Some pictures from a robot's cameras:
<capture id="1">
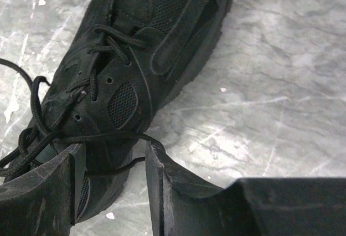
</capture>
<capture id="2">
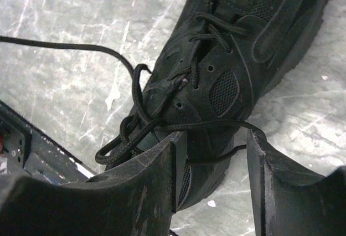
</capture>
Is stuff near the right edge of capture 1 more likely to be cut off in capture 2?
yes
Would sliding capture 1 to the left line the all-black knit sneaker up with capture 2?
no
